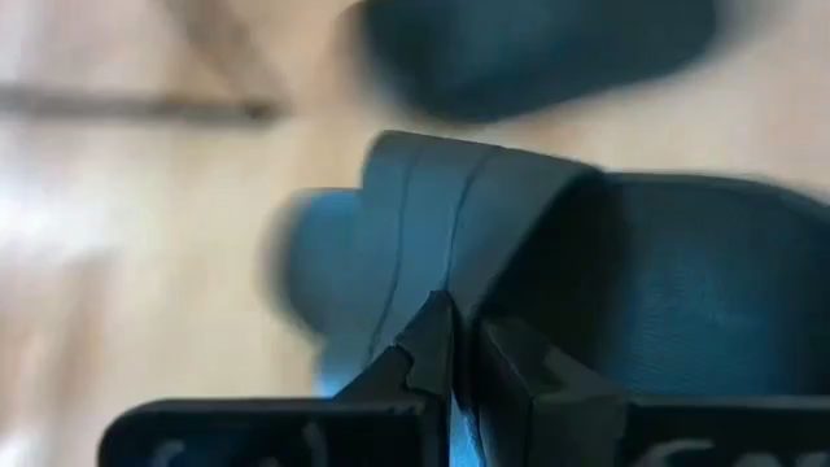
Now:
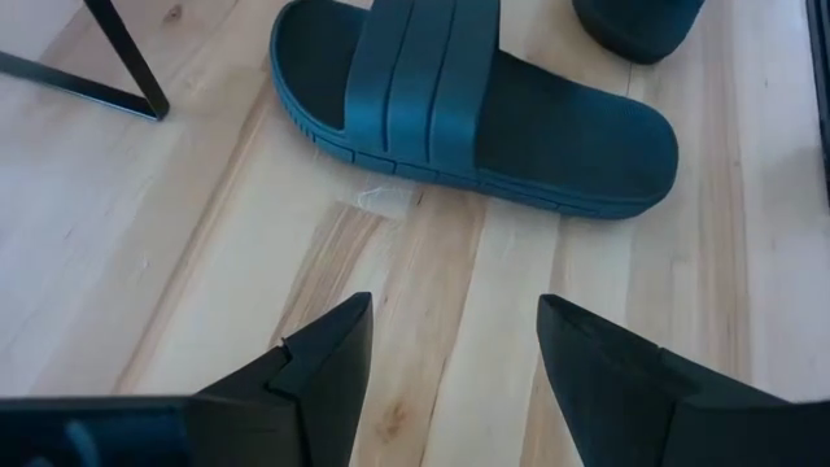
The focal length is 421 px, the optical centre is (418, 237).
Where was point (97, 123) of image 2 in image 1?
[232, 142]
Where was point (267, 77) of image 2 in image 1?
[348, 59]
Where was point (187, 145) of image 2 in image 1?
[306, 141]
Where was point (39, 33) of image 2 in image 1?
[160, 77]
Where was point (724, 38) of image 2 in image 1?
out of view
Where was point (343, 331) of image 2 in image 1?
on the gripper
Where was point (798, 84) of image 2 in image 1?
out of view
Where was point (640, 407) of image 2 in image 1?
on the gripper
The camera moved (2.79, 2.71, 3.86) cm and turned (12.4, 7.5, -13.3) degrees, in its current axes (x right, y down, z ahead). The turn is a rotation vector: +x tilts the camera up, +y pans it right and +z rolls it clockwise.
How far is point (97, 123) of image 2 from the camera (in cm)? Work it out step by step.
In image 1: (232, 142)
Lens distortion: small
Without the rotation = (232, 142) rotated by (-12.4, -7.5, 13.3) degrees = (188, 183)
Disparity in x = 188 - 97 = 91 px
Pixels from centre = 188 - 418 = -230 px
Depth = (focal length · move right - pixels from centre · move ahead) / disparity = (421 · 2.79 - (-230) · 3.86) / 91 = (1174.59 - (-887.8)) / 91 = 2062.39 / 91 = 22.7 cm
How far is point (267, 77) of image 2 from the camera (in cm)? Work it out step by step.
In image 1: (348, 59)
Lens distortion: small
Without the rotation = (348, 59) rotated by (-12.4, -7.5, 13.3) degrees = (328, 139)
Disparity in y = 139 - 77 = 62 px
Pixels from centre = 139 - 237 = -98 px
Depth = (focal length · move down - pixels from centre · move ahead) / disparity = (421 · 2.71 - (-98) · 3.86) / 62 = (1140.91 - (-378.28)) / 62 = 1519.19 / 62 = 24.5 cm
